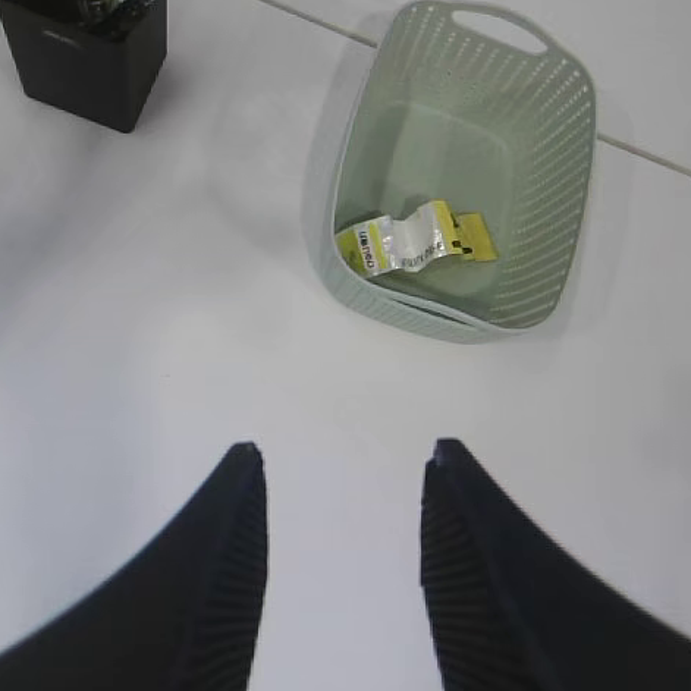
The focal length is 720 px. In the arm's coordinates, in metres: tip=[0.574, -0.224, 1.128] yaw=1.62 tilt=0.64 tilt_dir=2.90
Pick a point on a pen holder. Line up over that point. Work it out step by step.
Pen holder: pixel (100, 78)
Where the gripper would land: (220, 450)
Gap right in the picture ≈ -0.077 m
Gap up in the picture ≈ 0.222 m
Picture right, in the arm's axes = (cos(yaw), sin(yaw)) = (cos(1.62), sin(1.62)) = (-0.049, 0.999)
Picture up, in the arm's axes = (-sin(yaw), cos(yaw)) = (-0.999, -0.049)
Move = gap right · picture right + gap up · picture up = -0.077 · (-0.049, 0.999) + 0.222 · (-0.999, -0.049) = (-0.218, -0.088) m
New position = tip + move = (0.574, -0.224) + (-0.218, -0.088) = (0.356, -0.312) m
Distance to move = √((-0.218)² + (-0.088)²) = 0.235 m
Lined up already (within 0.02 m)? 0.235 ≥ 0.02, so no
